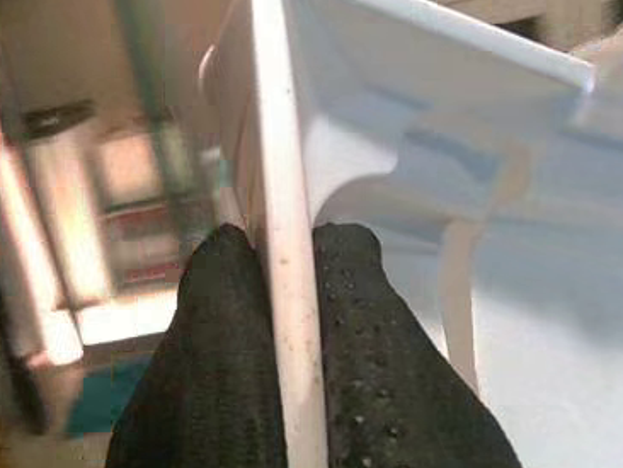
Input: Please report the distance between the lens and the point at <329, 123>.
Output: 10.5cm.
Input: depth of the point at <564, 133>
Output: 12.8cm.
Input: How far back from the point at <310, 380> is the point at <422, 162> along the optical axis?
Output: 5.5cm.
Input: Check whether the distance from the camera to the point at <234, 230> is below 13cm. Yes or no?
Output: Yes.
